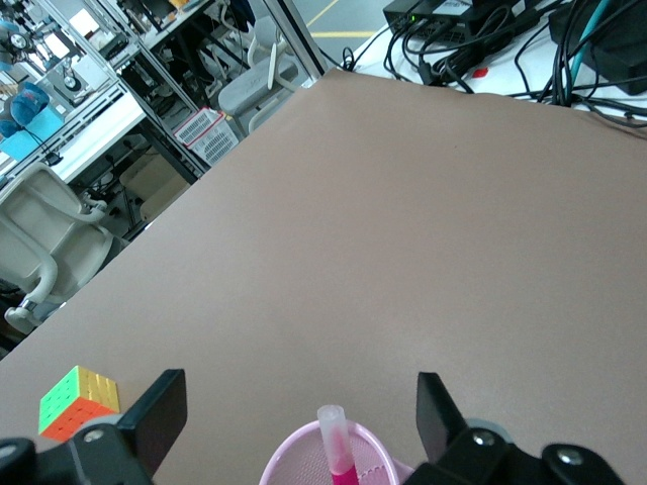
- Question for the scene: gripper goes 2 cm ahead in its facing direction — is the pink marker still beyond it? (yes/no)
- Yes
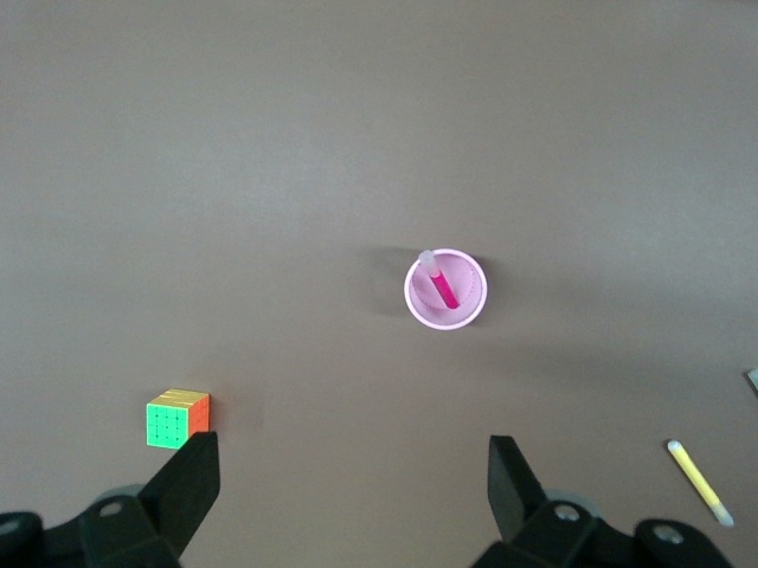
- Question for the scene: gripper goes 20 cm ahead in its facing direction — is the light pink cup still beyond it? (yes/no)
- Yes
